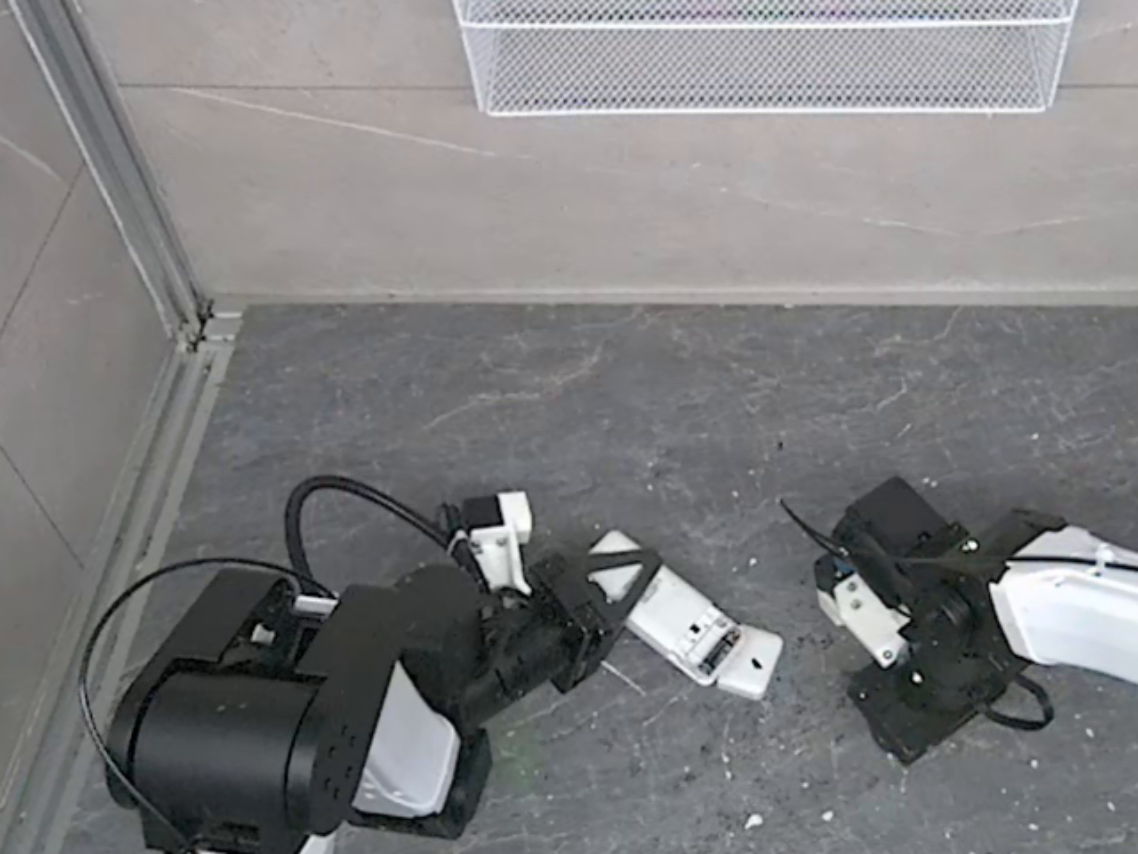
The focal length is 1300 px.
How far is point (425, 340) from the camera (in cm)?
120.5
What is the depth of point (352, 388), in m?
1.161
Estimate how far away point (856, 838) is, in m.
0.902
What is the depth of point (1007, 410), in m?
1.154
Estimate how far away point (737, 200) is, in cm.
117.9
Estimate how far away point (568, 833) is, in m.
0.903
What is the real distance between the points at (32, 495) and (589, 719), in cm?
47.8
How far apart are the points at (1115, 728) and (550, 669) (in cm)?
41.8
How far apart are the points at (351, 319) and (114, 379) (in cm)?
21.3
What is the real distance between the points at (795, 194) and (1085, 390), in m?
0.315
